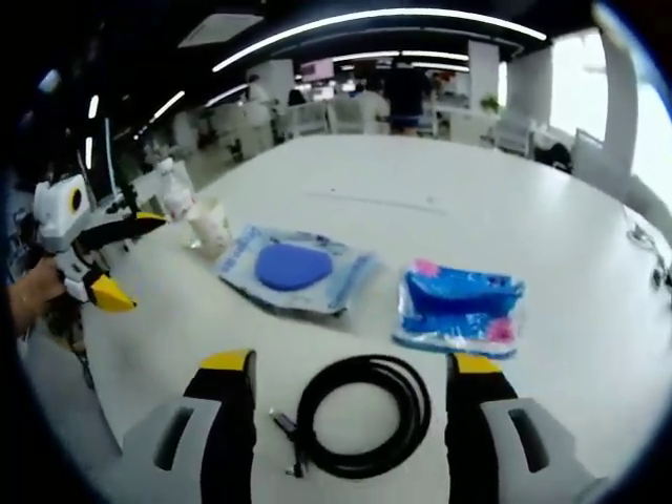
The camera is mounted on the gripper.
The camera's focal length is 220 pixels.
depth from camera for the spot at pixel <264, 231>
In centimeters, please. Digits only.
31.6
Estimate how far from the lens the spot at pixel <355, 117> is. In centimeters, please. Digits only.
222.2
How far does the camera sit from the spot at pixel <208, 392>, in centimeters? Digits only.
6.1
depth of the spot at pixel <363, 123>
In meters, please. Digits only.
2.185
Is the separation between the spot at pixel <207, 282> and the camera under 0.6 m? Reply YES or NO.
YES
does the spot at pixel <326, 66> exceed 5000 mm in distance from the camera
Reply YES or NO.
NO
